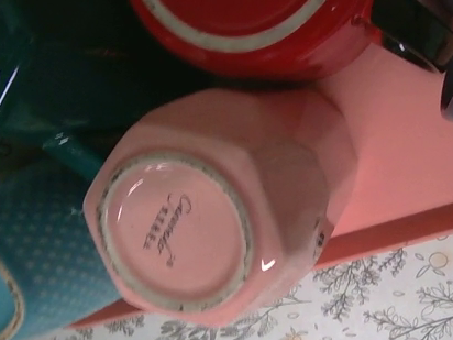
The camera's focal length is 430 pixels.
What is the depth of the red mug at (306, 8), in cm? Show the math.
True size ≈ 9.0 cm
Edges: (135, 8), (426, 8)
Size in the image = 426 − 135 = 291 px
Distance from the camera = focal length × true size ÷ size in the image = 430 × 9.0 ÷ 291 = 13.3 cm
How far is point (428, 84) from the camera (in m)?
0.196
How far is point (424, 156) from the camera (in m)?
0.205
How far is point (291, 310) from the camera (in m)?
0.247
